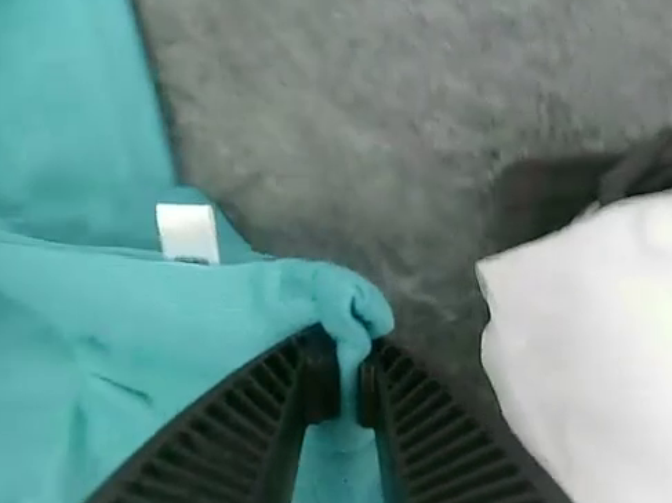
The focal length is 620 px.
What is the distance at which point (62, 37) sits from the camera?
0.672 ft

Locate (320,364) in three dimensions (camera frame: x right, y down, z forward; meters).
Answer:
(-0.003, 0.022, 0.124)

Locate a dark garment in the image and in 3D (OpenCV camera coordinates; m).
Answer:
[624,174], at (0.100, -0.027, 0.212)

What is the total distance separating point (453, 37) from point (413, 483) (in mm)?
191

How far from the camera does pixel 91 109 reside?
0.657 feet

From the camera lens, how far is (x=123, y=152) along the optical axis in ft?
0.65

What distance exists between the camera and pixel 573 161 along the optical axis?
22.7cm

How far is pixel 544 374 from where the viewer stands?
0.611ft

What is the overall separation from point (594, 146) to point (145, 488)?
0.679 feet

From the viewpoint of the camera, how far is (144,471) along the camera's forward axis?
0.294 ft

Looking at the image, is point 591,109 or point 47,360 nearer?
point 47,360

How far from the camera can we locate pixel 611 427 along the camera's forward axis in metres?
0.18

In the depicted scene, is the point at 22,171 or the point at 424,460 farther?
the point at 22,171

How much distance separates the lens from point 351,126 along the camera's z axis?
22.8cm

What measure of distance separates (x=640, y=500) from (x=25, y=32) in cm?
23.5

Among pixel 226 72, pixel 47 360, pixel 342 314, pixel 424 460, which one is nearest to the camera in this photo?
pixel 424 460

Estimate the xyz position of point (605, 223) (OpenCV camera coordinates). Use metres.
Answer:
(0.087, -0.009, 0.197)

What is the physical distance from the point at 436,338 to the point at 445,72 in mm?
101

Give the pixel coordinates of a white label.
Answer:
(186, 233)
